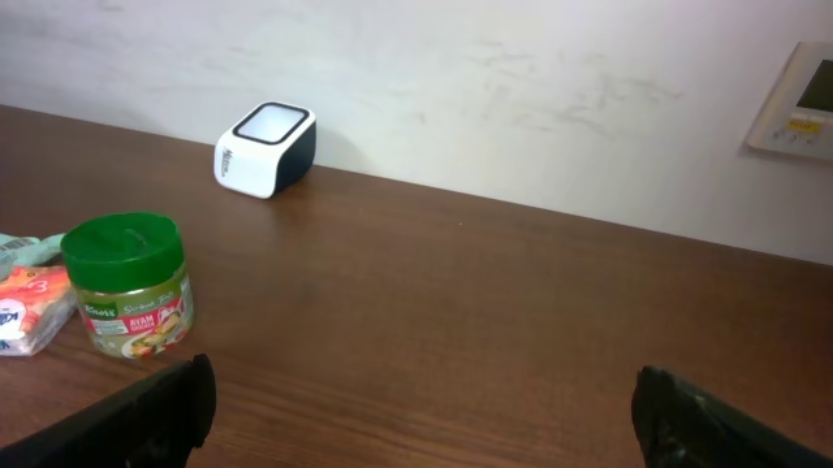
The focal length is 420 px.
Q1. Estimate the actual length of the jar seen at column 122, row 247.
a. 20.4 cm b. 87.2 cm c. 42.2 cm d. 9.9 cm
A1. d. 9.9 cm

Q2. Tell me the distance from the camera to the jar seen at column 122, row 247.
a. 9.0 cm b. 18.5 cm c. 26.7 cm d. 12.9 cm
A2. c. 26.7 cm

